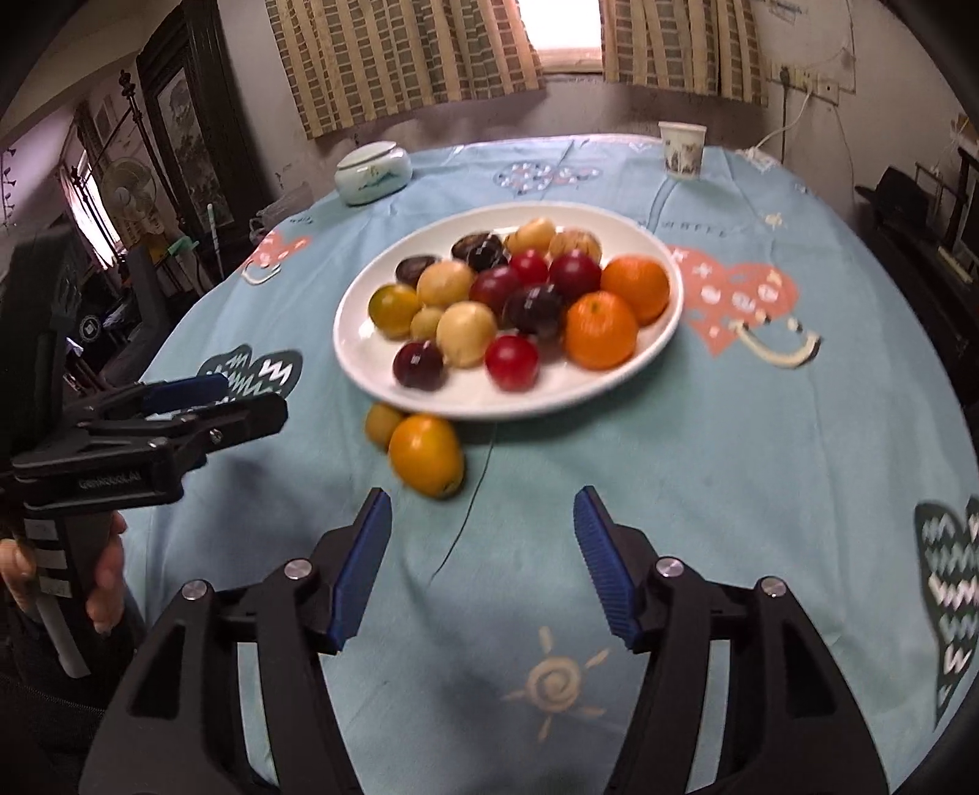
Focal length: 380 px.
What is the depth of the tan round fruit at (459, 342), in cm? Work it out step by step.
Physical size ≈ 4.2 cm
Edges: (448, 363), (481, 304)
Size in pixels = √((481 − 448)² + (363 − 304)²) = 68 px
Distance = focal length × physical size / size in pixels = 380 × 4.2 / 68 = 23.5 cm
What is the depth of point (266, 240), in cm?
48.9
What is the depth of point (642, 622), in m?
0.06
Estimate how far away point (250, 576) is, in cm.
17.4
